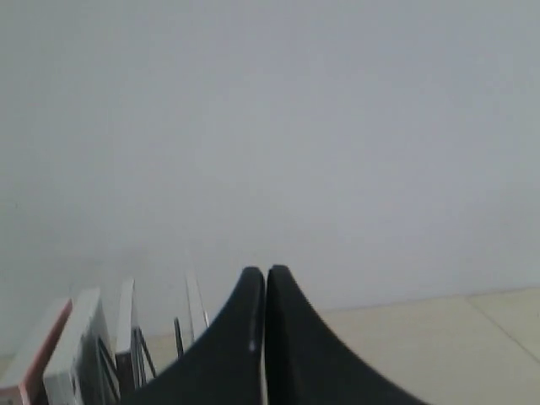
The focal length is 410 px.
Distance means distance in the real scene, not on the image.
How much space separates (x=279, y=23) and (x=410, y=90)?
228mm

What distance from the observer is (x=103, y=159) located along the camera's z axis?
652 millimetres

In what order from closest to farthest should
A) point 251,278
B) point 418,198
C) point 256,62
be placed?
point 251,278
point 256,62
point 418,198

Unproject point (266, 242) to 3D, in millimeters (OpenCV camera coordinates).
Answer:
(-4, 97, 701)

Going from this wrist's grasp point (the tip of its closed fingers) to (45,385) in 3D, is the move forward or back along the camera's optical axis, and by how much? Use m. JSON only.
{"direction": "forward", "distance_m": 0.170}

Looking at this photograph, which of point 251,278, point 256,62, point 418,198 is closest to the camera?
point 251,278

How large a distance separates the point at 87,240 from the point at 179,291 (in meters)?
0.17

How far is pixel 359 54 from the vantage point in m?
0.64

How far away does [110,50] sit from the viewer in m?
0.61

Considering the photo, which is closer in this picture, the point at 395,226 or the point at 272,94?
the point at 272,94

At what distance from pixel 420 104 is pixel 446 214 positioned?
19.4 cm

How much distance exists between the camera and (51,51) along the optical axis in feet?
2.00

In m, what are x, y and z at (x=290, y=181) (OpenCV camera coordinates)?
(0.036, -0.005, 0.678)

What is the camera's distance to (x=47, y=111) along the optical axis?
2.071ft

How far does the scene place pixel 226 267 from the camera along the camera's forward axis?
0.71 meters

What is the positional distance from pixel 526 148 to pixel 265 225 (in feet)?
1.46

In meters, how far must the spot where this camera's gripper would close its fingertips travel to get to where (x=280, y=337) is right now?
0.04

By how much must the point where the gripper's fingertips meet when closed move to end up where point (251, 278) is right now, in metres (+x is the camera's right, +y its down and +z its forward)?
(-0.004, -0.008, -0.014)

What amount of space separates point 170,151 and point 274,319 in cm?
59.0

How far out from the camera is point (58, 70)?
61.8 centimetres

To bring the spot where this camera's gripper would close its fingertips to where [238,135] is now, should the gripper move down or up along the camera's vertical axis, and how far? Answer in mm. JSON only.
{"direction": "up", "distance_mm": 110}

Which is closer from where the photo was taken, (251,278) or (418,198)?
(251,278)

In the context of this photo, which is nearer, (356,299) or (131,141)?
(131,141)

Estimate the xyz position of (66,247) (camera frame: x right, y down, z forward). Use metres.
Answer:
(-0.330, 0.102, 0.683)

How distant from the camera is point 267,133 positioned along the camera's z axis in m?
0.66

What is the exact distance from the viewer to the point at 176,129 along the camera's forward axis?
647 mm

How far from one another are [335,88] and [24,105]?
46.9 cm
